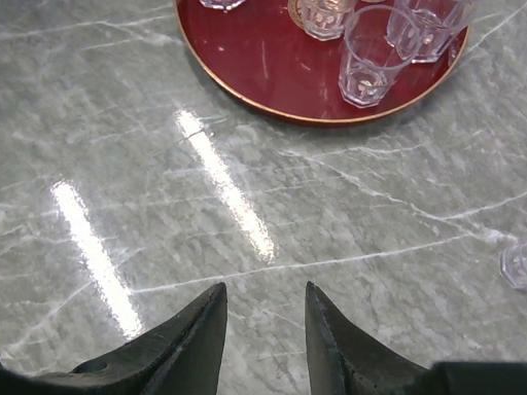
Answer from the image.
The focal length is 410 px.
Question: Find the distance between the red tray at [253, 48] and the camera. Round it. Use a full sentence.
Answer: The camera is separated from the red tray at [253, 48] by 41 cm.

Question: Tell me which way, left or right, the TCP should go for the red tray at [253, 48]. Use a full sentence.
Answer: For alignment with the red tray at [253, 48], the direction of travel is left.

